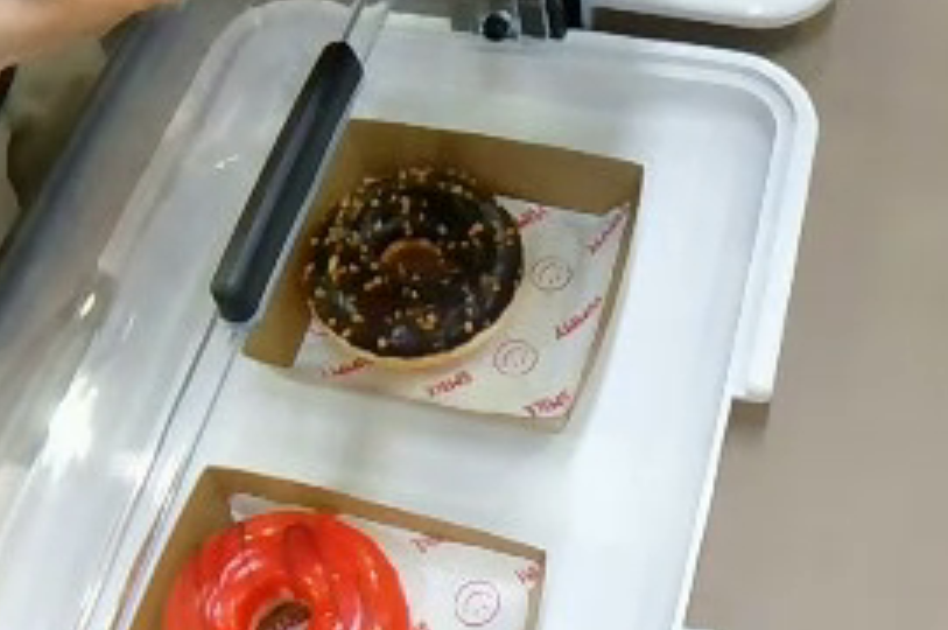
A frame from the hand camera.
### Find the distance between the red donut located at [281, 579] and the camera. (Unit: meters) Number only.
0.452

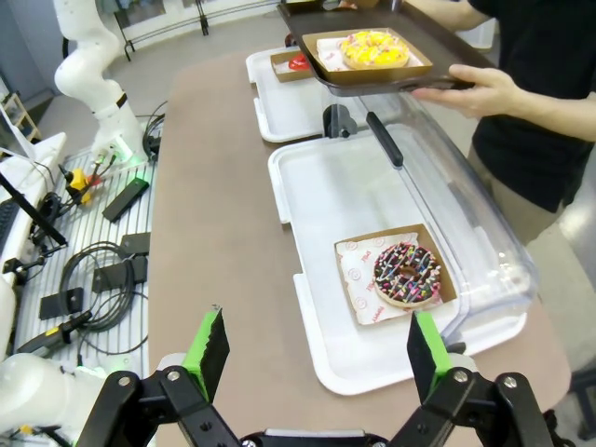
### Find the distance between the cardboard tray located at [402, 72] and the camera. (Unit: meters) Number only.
0.386

